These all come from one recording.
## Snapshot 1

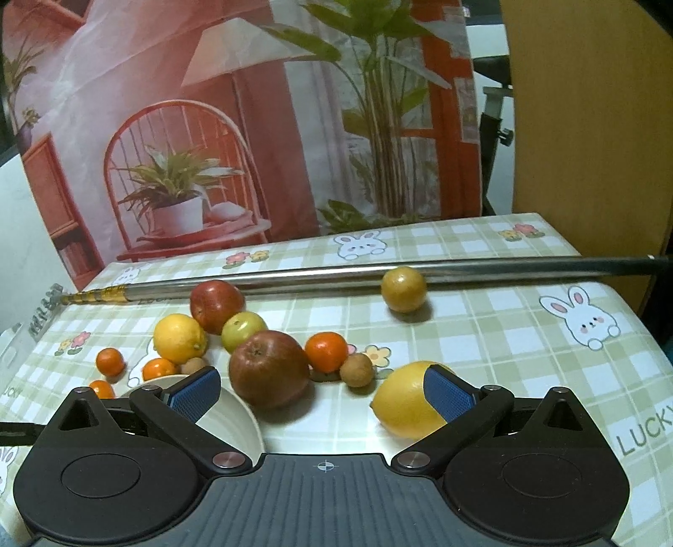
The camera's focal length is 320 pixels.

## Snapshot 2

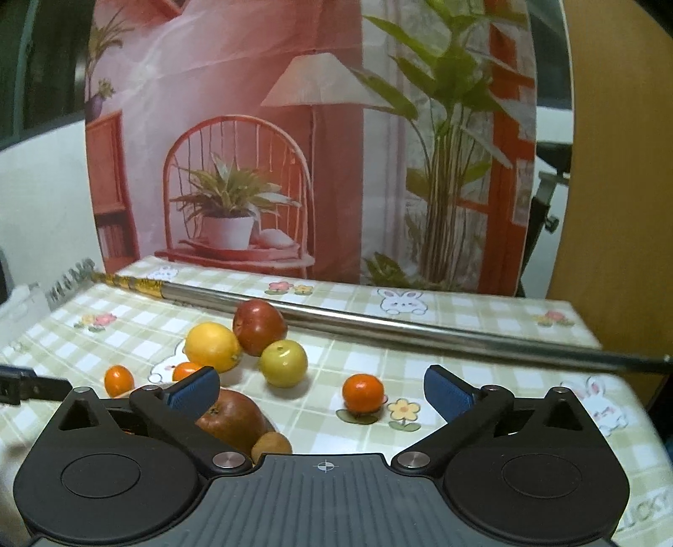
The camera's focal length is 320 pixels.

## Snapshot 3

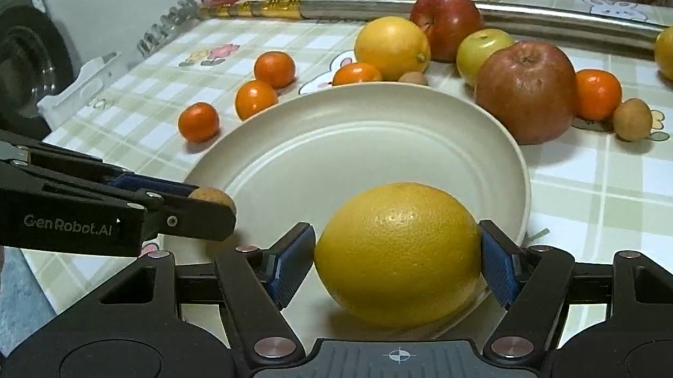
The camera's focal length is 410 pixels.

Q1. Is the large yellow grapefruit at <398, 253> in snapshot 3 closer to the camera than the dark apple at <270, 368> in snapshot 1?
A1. yes

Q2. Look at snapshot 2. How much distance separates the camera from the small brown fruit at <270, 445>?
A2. roughly 0.188 metres

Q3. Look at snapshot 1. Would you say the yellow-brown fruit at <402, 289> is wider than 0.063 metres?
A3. no

